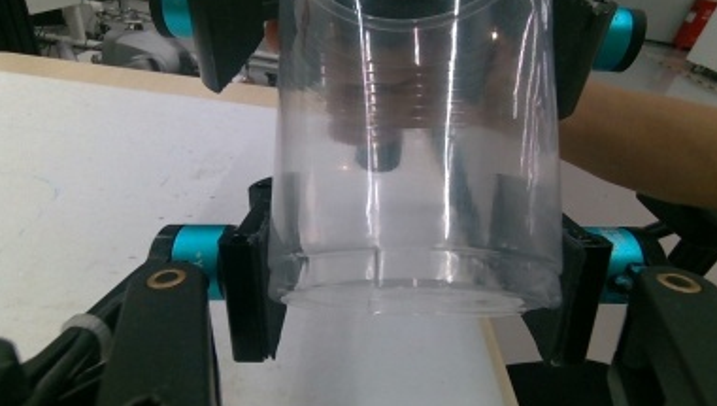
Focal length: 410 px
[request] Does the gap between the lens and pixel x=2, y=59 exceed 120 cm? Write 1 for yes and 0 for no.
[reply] 0
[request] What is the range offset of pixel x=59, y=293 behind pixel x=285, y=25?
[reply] About 14.4 cm
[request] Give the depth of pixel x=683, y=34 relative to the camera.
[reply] About 452.4 cm
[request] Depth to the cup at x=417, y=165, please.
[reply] About 7.8 cm
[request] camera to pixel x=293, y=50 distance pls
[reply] About 8.7 cm
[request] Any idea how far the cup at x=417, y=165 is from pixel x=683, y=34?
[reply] About 603.1 cm
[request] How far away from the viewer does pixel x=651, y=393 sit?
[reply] About 6.9 cm
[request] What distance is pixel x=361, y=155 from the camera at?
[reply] About 7.9 cm
